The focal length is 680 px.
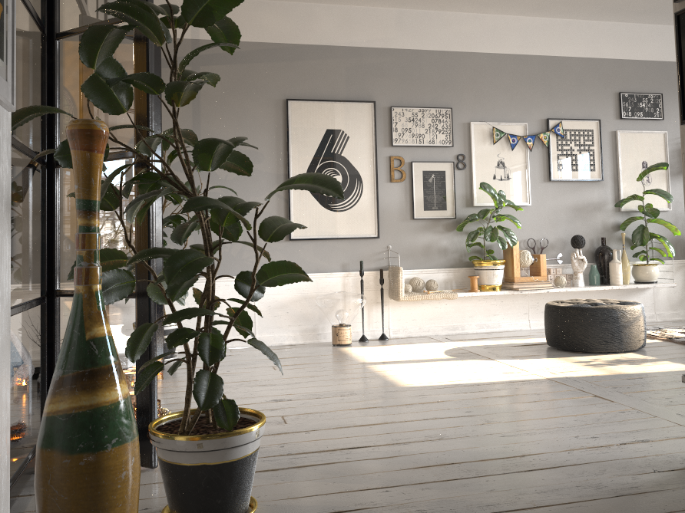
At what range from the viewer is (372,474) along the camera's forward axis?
2524 mm

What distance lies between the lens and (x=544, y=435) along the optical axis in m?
2.94

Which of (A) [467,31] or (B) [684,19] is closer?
(B) [684,19]

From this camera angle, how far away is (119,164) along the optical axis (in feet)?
8.88

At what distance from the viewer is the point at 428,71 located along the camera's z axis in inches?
243

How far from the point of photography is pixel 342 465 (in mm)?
2643

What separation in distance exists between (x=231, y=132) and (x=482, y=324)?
9.36 feet

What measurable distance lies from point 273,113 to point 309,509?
4.19m

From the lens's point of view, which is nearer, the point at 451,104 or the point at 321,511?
the point at 321,511

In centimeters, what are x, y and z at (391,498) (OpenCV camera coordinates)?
(16, 79, 228)

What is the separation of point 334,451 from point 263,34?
410 cm

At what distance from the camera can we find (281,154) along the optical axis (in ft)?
19.2

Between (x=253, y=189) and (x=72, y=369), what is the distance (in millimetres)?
4433

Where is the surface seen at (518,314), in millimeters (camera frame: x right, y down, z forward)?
(1648, 541, 6398)

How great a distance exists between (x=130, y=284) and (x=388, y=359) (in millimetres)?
3036

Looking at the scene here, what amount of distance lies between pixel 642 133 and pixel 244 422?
5.81m

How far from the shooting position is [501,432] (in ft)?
9.90

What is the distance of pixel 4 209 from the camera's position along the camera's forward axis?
1612mm

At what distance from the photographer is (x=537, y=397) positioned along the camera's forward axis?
364 centimetres

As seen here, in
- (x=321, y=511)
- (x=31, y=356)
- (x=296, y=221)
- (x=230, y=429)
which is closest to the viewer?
(x=230, y=429)

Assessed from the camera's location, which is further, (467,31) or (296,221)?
(467,31)

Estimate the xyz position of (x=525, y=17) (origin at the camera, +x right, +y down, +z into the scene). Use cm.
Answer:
(177, -232, 640)

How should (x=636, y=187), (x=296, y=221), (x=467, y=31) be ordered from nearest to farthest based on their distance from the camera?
(x=296, y=221) → (x=467, y=31) → (x=636, y=187)
